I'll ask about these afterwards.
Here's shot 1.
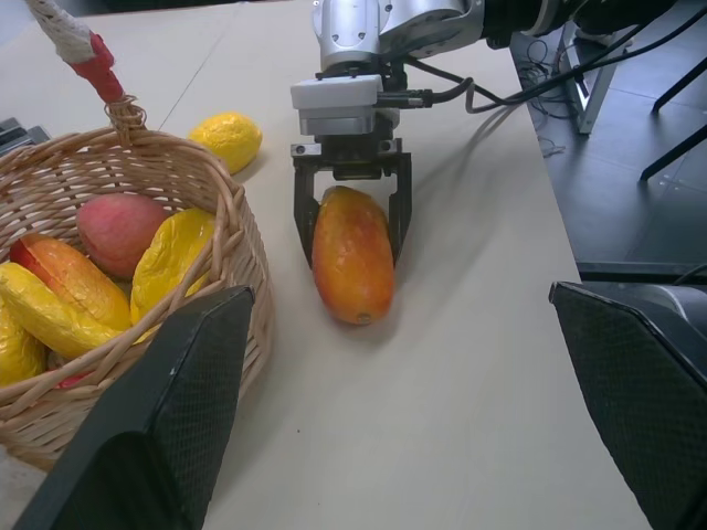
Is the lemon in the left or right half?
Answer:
Left.
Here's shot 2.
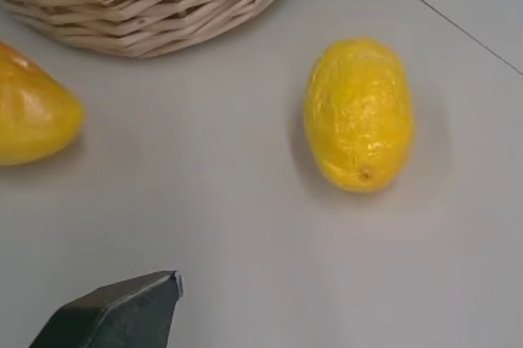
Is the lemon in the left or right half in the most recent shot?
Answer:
Right.
